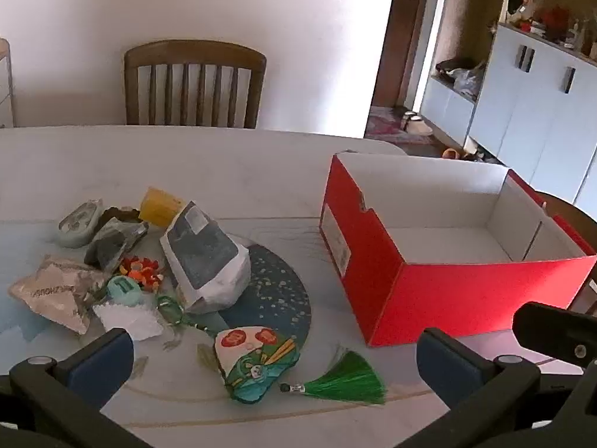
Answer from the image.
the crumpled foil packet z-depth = 37.8 centimetres
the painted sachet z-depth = 33.9 centimetres
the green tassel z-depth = 37.4 centimetres
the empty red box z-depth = 38.4 centimetres
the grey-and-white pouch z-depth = 43.2 centimetres
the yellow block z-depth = 48.8 centimetres
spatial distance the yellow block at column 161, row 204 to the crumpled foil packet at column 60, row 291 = 15.8 centimetres
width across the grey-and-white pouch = 7.8 centimetres
